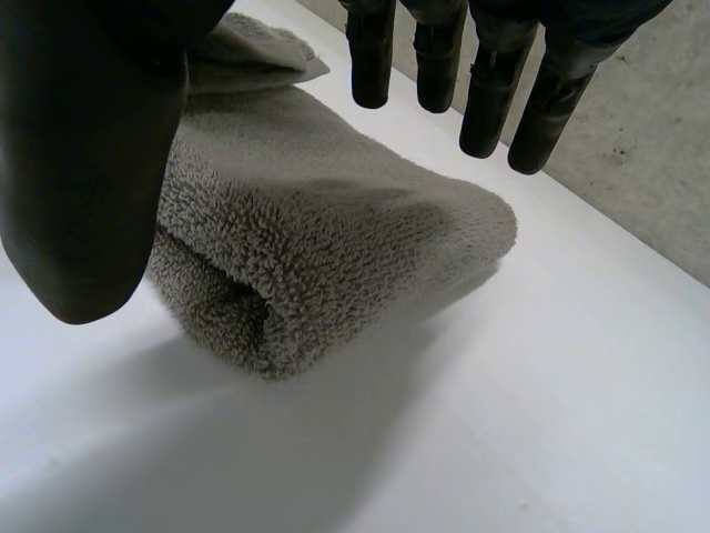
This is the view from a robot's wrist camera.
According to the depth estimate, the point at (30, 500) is 0.118 meters from the camera.
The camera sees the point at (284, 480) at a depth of 0.141 meters.
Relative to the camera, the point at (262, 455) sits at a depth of 0.145 meters.
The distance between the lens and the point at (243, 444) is 0.146 meters.
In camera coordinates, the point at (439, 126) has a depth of 0.558 meters.
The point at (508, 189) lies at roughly 0.481 meters from the camera.
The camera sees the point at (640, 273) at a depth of 0.463 meters.
